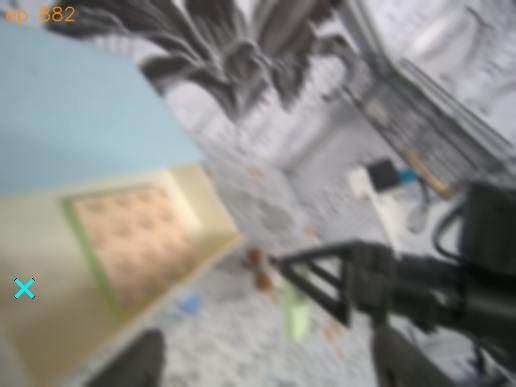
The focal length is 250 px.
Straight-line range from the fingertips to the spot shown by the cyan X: 0.14 m.
